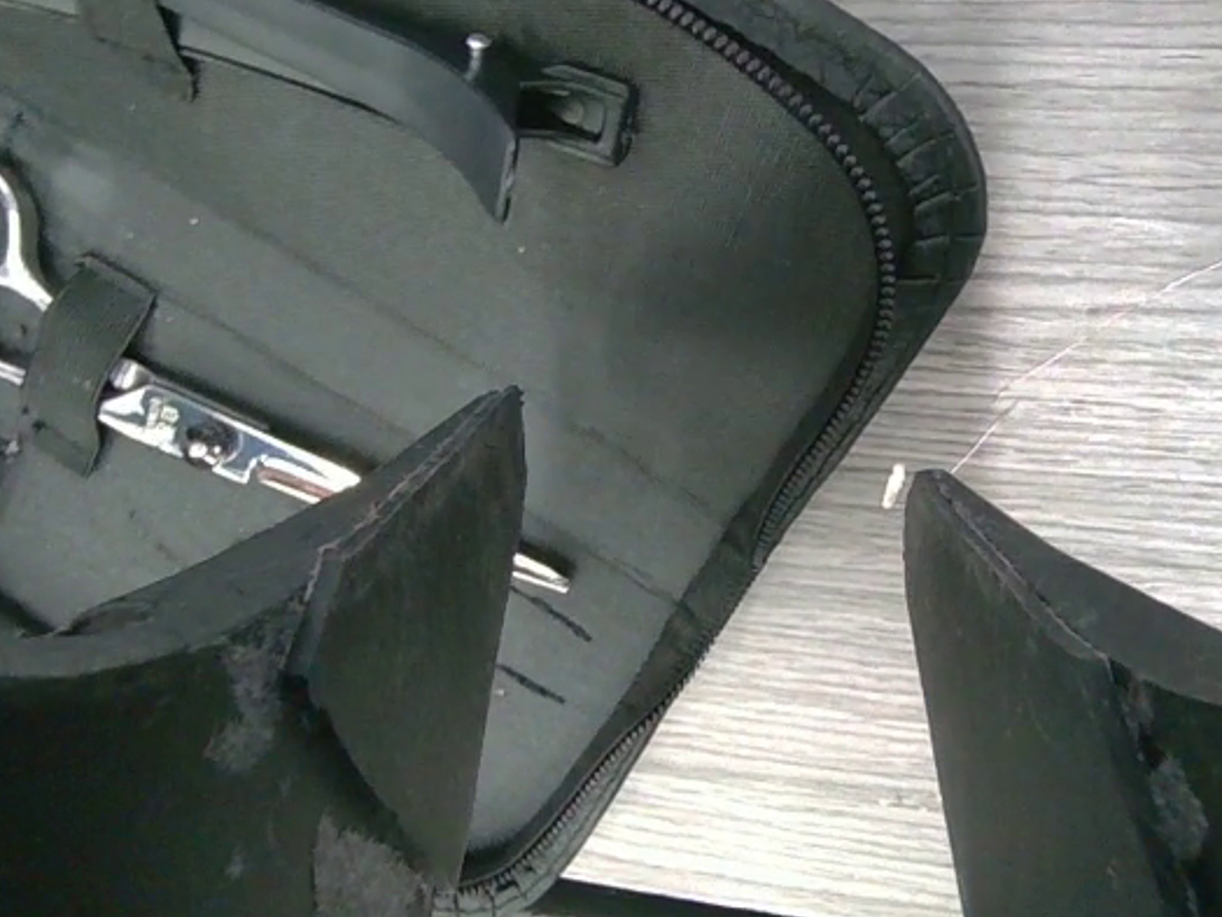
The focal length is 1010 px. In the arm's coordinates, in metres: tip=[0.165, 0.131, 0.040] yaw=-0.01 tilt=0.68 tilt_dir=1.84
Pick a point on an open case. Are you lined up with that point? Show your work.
Open case: pixel (707, 278)
Where the gripper would land if it went straight down: (734, 441)
Offset right in the image ≈ -0.004 m
Offset up in the image ≈ 0.029 m
Image right, in the arm's axes = (cos(yaw), sin(yaw)) = (cos(-0.01), sin(-0.01)) = (1.000, -0.010)
Image up, in the arm's axes = (-sin(yaw), cos(yaw)) = (0.010, 1.000)
Move = offset right × image right + offset up × image up = -0.004 × (1.000, -0.010) + 0.029 × (0.010, 1.000) = (-0.004, 0.029) m
New position = tip + move = (0.165, 0.131) + (-0.004, 0.029) = (0.161, 0.160) m
Length of the move = √((-0.004)² + 0.029²) = 0.029 m
Lined up (within 0.02 m)? 0.029 ≥ 0.02, so no
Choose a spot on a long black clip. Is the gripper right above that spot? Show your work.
Long black clip: pixel (311, 33)
Where the gripper would land if it went straight down: (734, 441)
Offset right in the image ≈ -0.058 m
Offset up in the image ≈ 0.065 m
Image right, in the arm's axes = (cos(yaw), sin(yaw)) = (cos(-0.01), sin(-0.01)) = (1.000, -0.010)
Image up, in the arm's axes = (-sin(yaw), cos(yaw)) = (0.010, 1.000)
Move = offset right × image right + offset up × image up = -0.058 × (1.000, -0.010) + 0.065 × (0.010, 1.000) = (-0.057, 0.066) m
New position = tip + move = (0.165, 0.131) + (-0.057, 0.066) = (0.108, 0.197) m
Length of the move = √((-0.057)² + 0.066²) = 0.087 m
Lined up (within 0.02 m)? 0.087 ≥ 0.02, so no
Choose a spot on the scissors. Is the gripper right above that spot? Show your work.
Scissors: pixel (166, 416)
Where the gripper would land if it went straight down: (734, 441)
Offset right in the image ≈ -0.109 m
Offset up in the image ≈ -0.001 m
Image right, in the arm's axes = (cos(yaw), sin(yaw)) = (cos(-0.01), sin(-0.01)) = (1.000, -0.010)
Image up, in the arm's axes = (-sin(yaw), cos(yaw)) = (0.010, 1.000)
Move = offset right × image right + offset up × image up = -0.109 × (1.000, -0.010) + (-0.001) × (0.010, 1.000) = (-0.109, 0.000) m
New position = tip + move = (0.165, 0.131) + (-0.109, 0.000) = (0.056, 0.131) m
Length of the move = √((-0.109)² + 0.000²) = 0.109 m
Lined up (within 0.02 m)? 0.109 ≥ 0.02, so no
